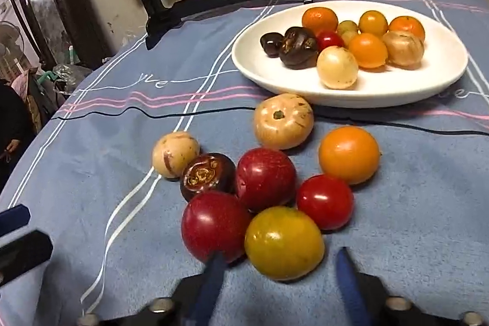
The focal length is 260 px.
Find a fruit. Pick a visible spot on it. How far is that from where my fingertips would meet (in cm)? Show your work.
Where the fingertips would meet: at (283, 259), depth ≈ 12.9 cm
Fruit: at (283, 242), depth ≈ 12.2 cm
Ahead = object depth - fingertip depth = 12.2 - 12.9 = -0.7 cm
Right of the fingertips ≈ 0.0 cm
Down from the fingertips ≈ -1.0 cm
Straight-line distance = √(ahead² + right² + down²) = √((-0.7)² + 0.0² + (-1.0)²) = 1.2 cm
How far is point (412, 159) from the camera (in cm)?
17.0
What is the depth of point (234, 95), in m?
0.254
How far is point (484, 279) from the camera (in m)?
0.110
